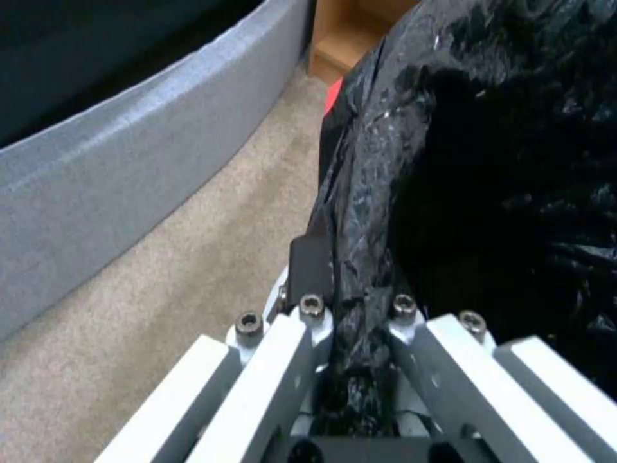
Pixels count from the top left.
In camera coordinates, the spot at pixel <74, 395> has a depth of 41.2 cm.
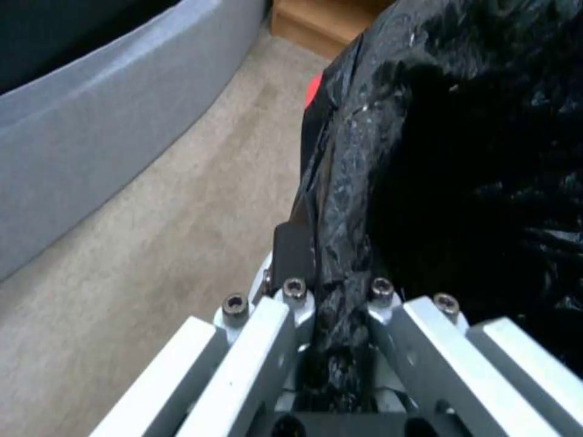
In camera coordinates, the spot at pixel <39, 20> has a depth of 37.1 cm.
